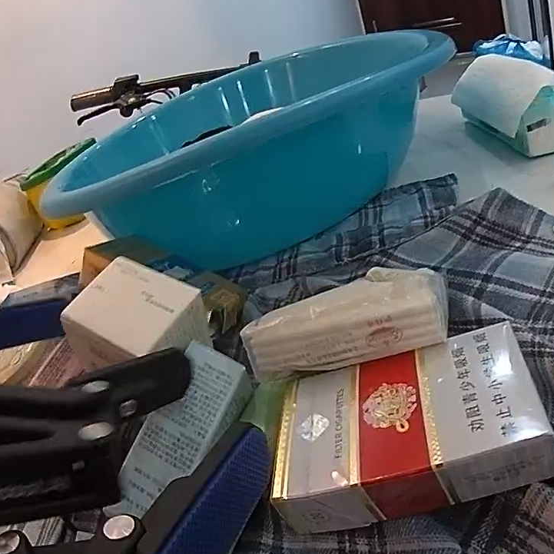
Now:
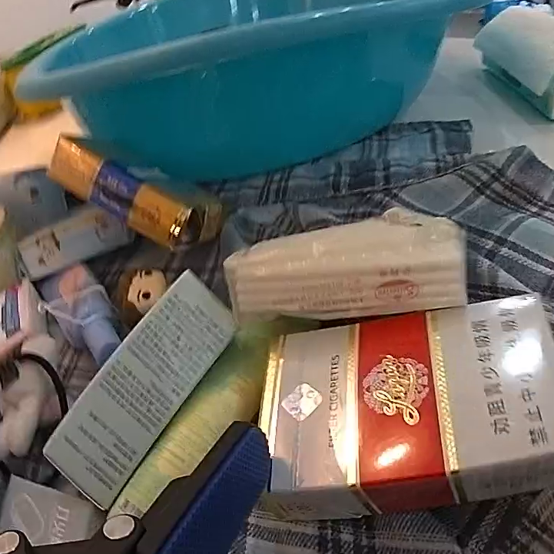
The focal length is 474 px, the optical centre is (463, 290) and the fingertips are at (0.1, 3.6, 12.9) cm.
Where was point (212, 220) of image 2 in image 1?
[232, 302]
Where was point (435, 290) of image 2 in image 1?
[416, 331]
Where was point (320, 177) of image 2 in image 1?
[323, 249]
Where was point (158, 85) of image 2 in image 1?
[168, 190]
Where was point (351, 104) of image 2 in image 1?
[343, 178]
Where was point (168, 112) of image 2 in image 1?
[180, 213]
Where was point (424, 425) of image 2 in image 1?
[413, 432]
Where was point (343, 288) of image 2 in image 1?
[339, 341]
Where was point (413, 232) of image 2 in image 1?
[390, 286]
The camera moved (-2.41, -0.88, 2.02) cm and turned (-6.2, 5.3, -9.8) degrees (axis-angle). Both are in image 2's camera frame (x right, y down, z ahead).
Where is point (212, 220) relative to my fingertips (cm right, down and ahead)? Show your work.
Same point in image 1: (232, 302)
Lens distortion: too large to triangulate
Depth by eye ≈ 19.4 cm
Right of the camera ≈ -11.5 cm
Down from the camera ≈ -3.2 cm
From the fingertips = (right, down, depth) - fingertips = (-11.5, -3.2, 19.4) - (0.1, 3.6, 12.9) = (-11.6, -6.8, 6.5) cm
Is that point where the fingertips would close? no
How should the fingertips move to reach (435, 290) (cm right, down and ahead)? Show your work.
Same point in image 1: (416, 331)
Lens distortion: small
Corrected for the turn = (416, 331) rotated by (6.2, -5.3, 9.8) degrees = (370, 268)
Disparity in x = 370 - 435 = -65 px
Pixels from centre = 370 - 463 = -93 px
Depth = (focal length × move right - pixels from centre × move ahead) / disparity = (474 × (-2.41) - (-93) × 2.02) / (-65) = (-1142.34 - (-187.86)) / (-65) = -954.48 / (-65) = 14.7 cm
Right of the camera = (x - centre x) × depth / focal length = (435 - 463) × 14.7 / 474 = -0.9 cm
Down from the camera = (y - centre y) × depth / focal length = (290 - 290) × 14.7 / 474 = 0.0 cm
From the fingertips = (right, down, depth) - fingertips = (-0.9, 0.0, 14.7) - (0.1, 3.6, 12.9) = (-1.0, -3.6, 1.8) cm
Is that point where the fingertips would close? no
